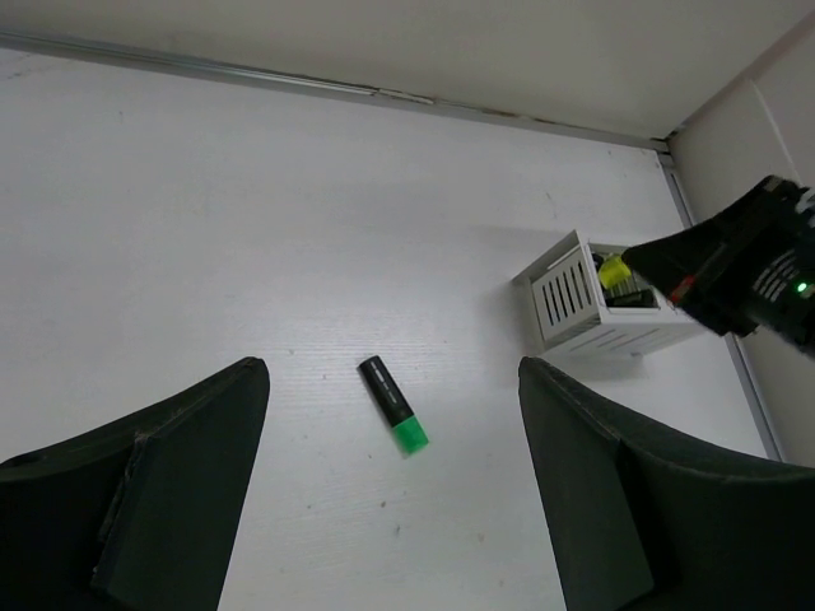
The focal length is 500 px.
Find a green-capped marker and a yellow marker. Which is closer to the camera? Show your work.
Green-capped marker: pixel (411, 438), depth ≈ 49.9 cm
Yellow marker: pixel (615, 273), depth ≈ 55.9 cm
Compare the depths: 49.9 < 55.9
Closer: green-capped marker
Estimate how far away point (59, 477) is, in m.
0.062
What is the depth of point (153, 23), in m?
0.537
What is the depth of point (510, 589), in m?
0.491
